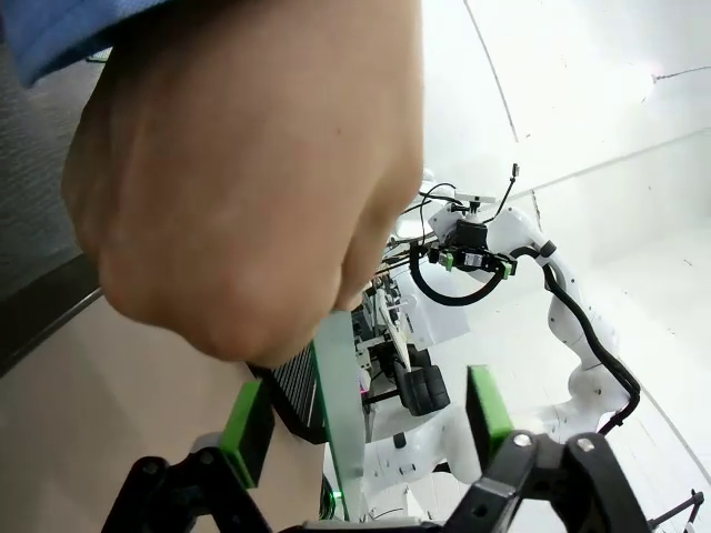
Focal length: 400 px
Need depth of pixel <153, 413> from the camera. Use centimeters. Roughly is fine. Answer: 28 cm.
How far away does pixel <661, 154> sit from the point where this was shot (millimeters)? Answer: 3850 mm.
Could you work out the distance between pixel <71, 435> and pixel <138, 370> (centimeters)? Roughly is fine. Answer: 9 cm.
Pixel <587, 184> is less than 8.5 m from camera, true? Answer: Yes.
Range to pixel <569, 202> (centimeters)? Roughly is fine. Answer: 419 cm.
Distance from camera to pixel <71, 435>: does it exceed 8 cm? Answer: Yes.
